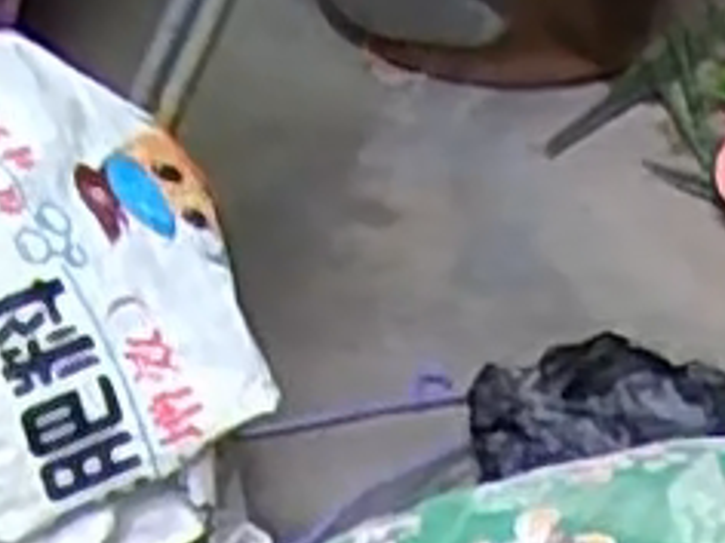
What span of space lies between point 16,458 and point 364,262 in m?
0.461

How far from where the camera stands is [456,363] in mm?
1272

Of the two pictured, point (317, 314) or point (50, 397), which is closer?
point (50, 397)

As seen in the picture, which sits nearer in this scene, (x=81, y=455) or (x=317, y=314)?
(x=81, y=455)

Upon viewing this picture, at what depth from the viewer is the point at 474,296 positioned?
4.180 feet

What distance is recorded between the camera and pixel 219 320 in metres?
0.950

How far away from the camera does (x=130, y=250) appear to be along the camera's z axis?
0.942 metres

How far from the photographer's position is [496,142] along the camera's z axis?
4.681ft

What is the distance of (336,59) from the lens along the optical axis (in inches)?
57.73

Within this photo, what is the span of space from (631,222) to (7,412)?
563mm

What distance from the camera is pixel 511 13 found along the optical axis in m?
1.421

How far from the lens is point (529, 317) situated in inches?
49.90

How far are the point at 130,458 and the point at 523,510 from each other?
7.97 inches

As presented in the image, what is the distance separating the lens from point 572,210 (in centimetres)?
134.7

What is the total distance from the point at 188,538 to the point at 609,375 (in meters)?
0.325

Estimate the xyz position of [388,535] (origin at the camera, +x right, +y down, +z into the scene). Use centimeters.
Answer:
(1.1, 11.6, 84.1)

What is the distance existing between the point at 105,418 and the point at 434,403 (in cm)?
31.4

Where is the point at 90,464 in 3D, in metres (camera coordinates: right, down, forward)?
(-0.129, 0.092, 0.906)

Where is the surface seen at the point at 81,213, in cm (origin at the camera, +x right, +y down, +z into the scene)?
(-13.8, -2.9, 93.6)

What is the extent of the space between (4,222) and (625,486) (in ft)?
1.045
